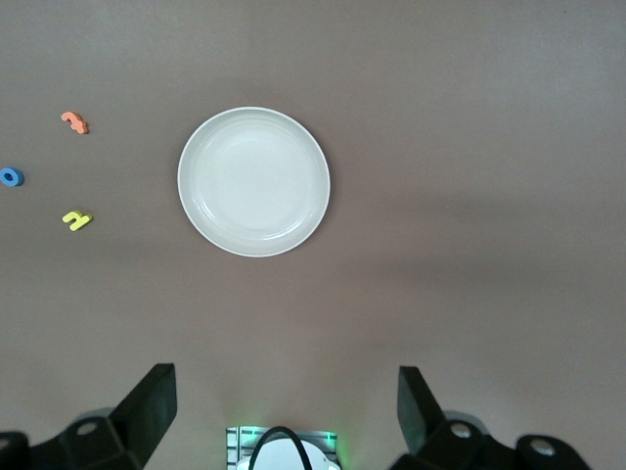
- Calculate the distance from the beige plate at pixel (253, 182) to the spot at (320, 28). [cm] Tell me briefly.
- Estimated: 20.7 centimetres.
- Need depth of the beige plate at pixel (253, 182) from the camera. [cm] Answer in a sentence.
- The depth is 51.2 centimetres.
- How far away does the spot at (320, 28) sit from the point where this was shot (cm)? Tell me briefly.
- About 45.3 centimetres.
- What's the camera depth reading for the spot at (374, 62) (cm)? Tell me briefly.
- 46.5 centimetres, roughly.
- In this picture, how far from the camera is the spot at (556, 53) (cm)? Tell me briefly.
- Approximately 46.2 centimetres.
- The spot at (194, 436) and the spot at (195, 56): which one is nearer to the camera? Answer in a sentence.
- The spot at (195, 56) is closer.
